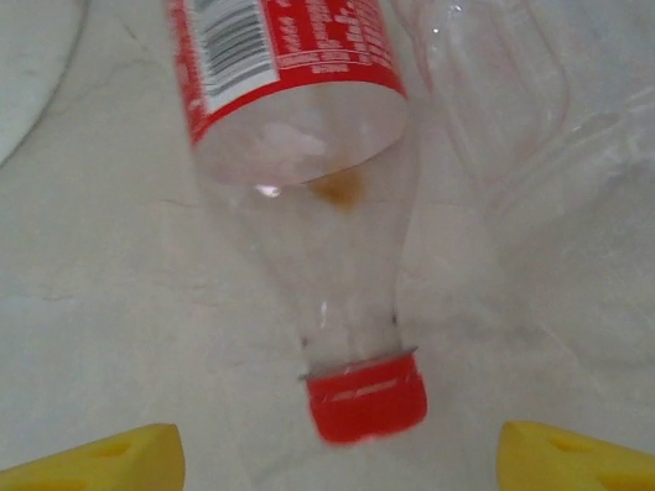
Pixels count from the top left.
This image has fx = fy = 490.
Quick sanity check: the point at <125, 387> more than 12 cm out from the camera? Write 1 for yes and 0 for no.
1
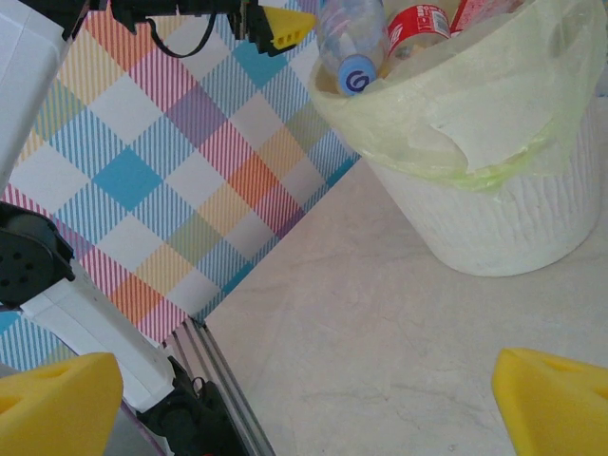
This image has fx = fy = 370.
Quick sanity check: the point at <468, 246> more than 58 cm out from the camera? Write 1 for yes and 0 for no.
0
